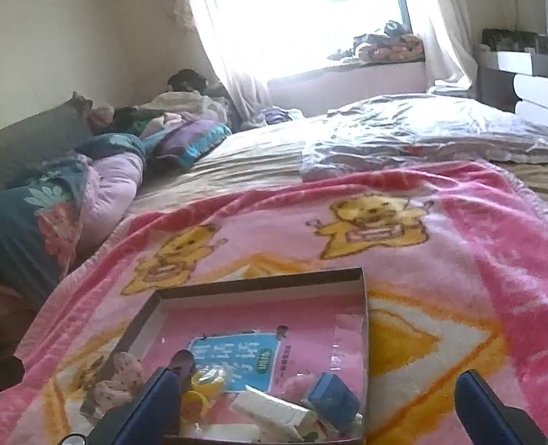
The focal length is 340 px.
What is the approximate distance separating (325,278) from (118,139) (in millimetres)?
1107

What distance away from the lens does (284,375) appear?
0.320 meters

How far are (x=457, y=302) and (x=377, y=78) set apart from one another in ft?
8.702

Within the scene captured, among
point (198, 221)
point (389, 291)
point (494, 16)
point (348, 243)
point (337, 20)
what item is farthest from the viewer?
point (337, 20)

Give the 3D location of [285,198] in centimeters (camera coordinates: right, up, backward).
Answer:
(2.3, 5.1, -72.0)

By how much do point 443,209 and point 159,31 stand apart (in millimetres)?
2915

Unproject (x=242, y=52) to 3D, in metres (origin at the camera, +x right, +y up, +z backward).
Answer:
(-0.297, 1.420, -2.587)

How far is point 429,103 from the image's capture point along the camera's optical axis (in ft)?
4.626

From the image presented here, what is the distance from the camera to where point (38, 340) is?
531 mm

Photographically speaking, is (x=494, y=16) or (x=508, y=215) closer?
(x=508, y=215)

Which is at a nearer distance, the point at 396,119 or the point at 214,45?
the point at 396,119

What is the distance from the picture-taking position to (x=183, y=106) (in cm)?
230.1

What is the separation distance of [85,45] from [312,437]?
2963 millimetres

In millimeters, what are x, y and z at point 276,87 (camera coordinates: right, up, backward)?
(-4, 1152, -2750)

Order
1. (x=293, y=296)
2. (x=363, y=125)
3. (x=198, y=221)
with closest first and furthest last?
(x=293, y=296)
(x=198, y=221)
(x=363, y=125)

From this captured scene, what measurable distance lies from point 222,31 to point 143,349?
8.786 feet

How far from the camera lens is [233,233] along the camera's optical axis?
0.667 metres

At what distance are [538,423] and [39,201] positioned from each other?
3.041 feet

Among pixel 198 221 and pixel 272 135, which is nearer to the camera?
pixel 198 221

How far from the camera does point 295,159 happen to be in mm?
1042

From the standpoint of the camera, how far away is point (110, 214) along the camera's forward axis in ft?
3.001

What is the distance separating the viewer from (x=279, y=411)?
24.3cm

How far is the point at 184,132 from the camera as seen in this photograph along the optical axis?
1.502m
